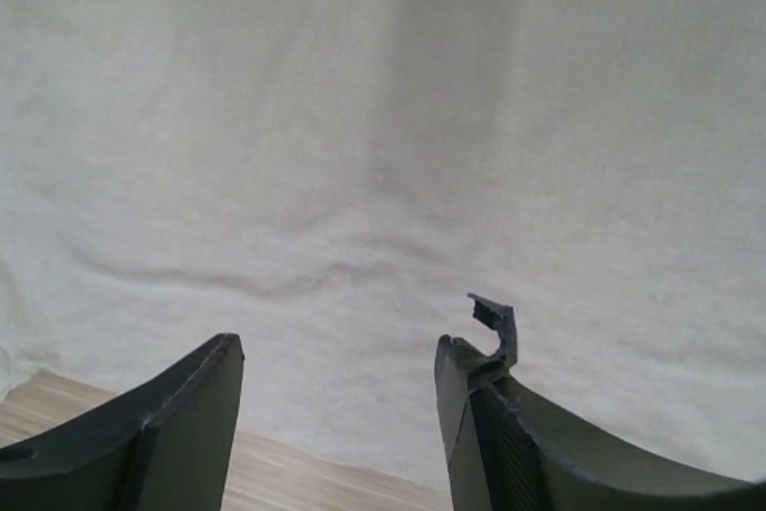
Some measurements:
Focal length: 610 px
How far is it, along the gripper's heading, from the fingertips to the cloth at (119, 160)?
5.2 in
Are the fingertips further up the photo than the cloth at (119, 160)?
no
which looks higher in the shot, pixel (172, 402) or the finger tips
the finger tips
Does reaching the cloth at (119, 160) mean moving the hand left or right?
left
